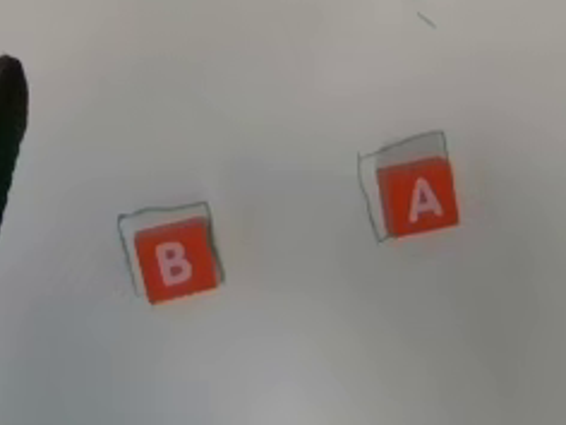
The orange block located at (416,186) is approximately 3 centimeters in width.
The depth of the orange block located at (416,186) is 34 centimeters.
